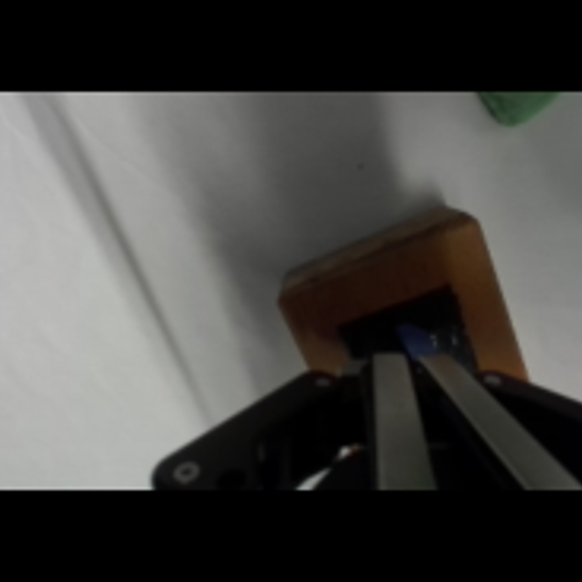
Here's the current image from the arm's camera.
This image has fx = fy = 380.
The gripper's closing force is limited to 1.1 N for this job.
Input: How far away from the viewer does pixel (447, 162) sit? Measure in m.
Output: 0.179 metres
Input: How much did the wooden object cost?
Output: Can't tell from the photo.
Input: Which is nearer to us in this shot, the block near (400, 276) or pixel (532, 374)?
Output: The block near (400, 276)
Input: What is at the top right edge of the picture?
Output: It is part of a green object with a rounded corner, mostly cut off by the edge of the view.
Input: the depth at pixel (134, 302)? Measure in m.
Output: 0.207 metres
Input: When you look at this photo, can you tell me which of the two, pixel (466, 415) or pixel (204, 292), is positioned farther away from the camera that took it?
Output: Pixel (204, 292)
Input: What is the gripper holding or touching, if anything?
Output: Its fingers are at a small blue item over the dark recess of a wooden piece, but it's unclear whether they are gripping it.
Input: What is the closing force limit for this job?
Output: 1.1 N
